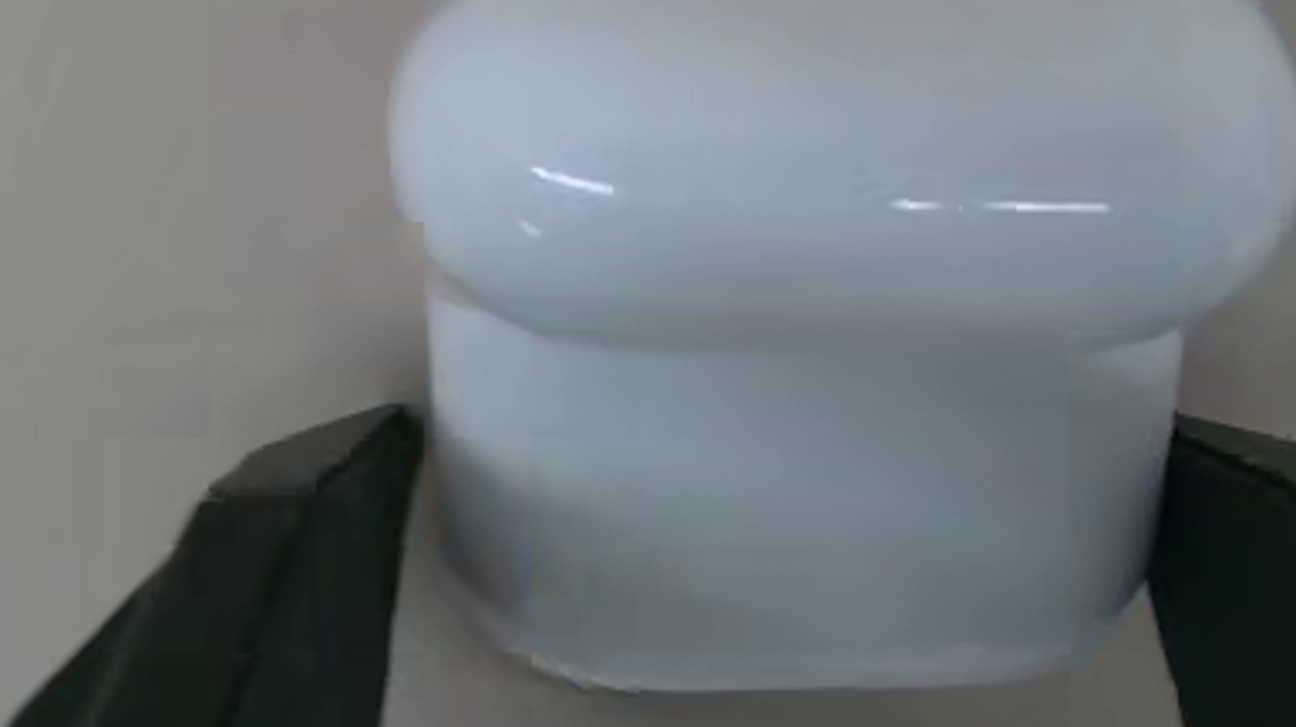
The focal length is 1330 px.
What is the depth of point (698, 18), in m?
0.072
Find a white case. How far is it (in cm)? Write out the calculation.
Pixel: (823, 331)
Edge pixels: (429, 328), (1186, 328)
Apparent span = 1186 - 429 = 757 px
Real span ≈ 4.7 cm
Depth = focal length × real span / apparent span = 1330 × 4.7 / 757 = 8.3 cm
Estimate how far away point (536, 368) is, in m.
0.086
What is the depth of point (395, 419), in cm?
9.8
